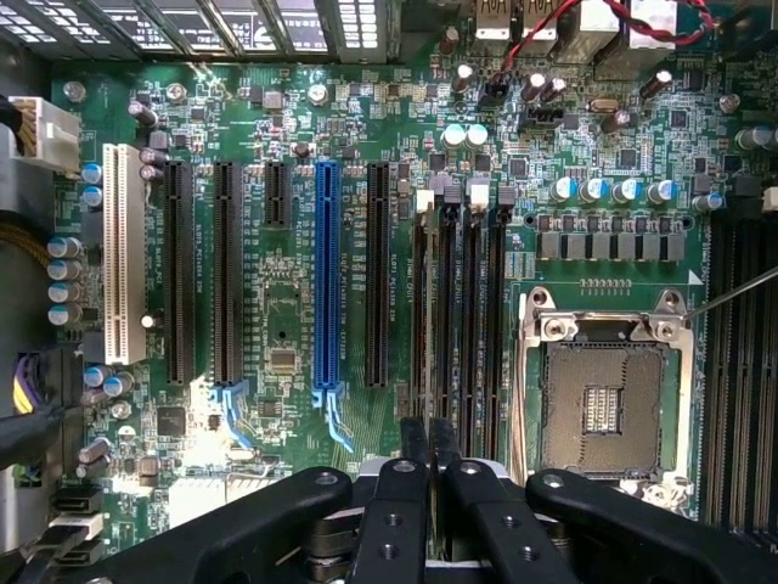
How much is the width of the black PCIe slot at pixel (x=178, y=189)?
11 millimetres
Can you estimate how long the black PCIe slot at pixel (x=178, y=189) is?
88 millimetres
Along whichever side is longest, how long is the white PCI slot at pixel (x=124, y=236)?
84 millimetres
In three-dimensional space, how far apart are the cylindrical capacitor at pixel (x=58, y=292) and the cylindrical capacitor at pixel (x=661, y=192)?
243 millimetres
